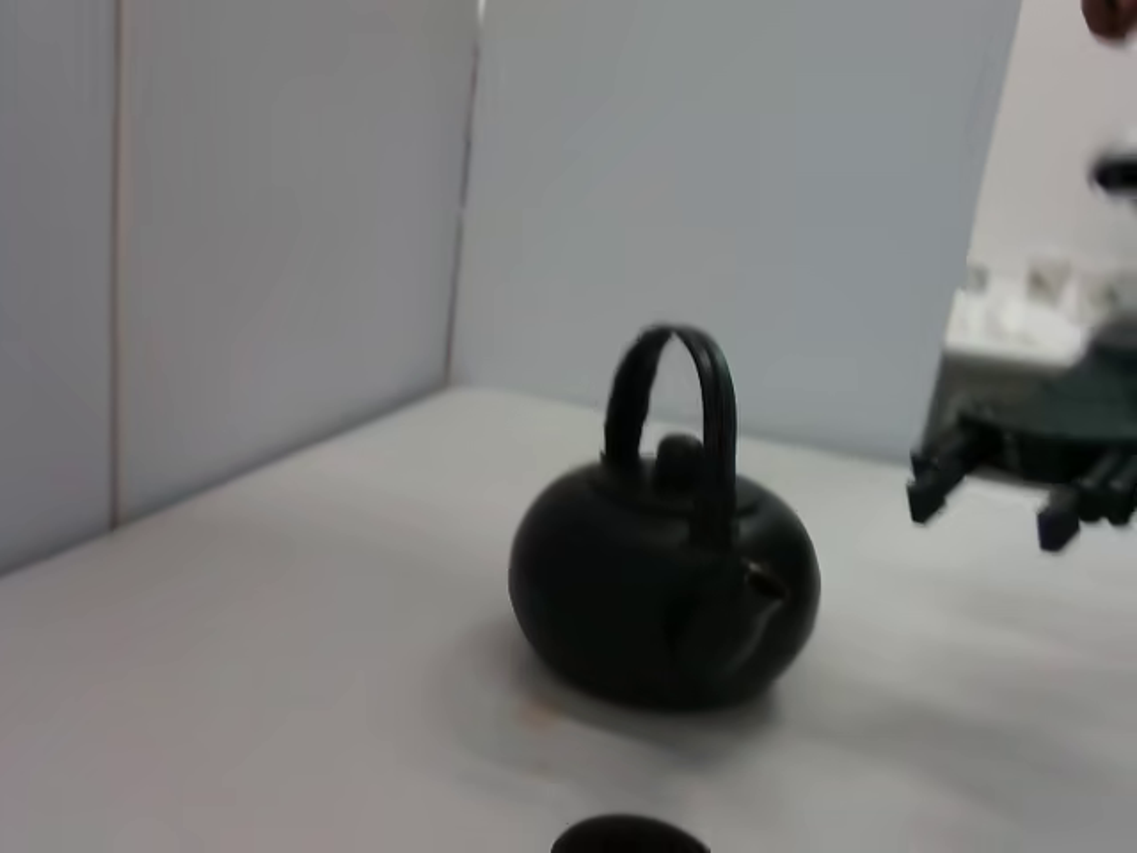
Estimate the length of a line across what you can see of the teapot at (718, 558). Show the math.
Real size ~ 11.6 cm
Opposite edges: (576, 470), (814, 618)
Apparent size = sqrt((814 - 576)**2 + (618 - 470)**2) = 280 px
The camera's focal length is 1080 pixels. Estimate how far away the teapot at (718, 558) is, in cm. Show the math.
Distance from the camera = focal length * real size / apparent size = 1080 * 11.6 / 280 = 44.7 cm
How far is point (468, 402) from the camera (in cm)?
90.1
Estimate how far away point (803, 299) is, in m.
0.854
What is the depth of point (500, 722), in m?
0.432
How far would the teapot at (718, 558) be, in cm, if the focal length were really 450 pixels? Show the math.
Distance from the camera = focal length * real size / apparent size = 450 * 11.6 / 280 = 18.6 cm
